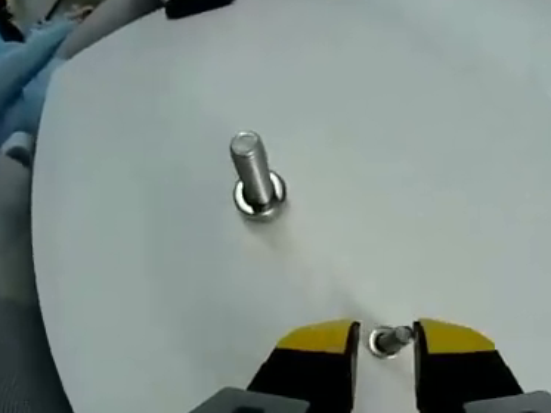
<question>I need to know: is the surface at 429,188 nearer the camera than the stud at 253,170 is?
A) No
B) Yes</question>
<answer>A</answer>
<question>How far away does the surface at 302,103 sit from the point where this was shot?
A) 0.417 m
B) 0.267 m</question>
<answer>B</answer>
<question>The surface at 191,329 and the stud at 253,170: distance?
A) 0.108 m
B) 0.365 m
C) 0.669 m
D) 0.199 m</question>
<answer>A</answer>
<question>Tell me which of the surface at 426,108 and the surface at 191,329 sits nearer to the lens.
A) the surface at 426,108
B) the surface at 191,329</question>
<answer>B</answer>
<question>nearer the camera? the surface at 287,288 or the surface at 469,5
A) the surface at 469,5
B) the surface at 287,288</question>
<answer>B</answer>
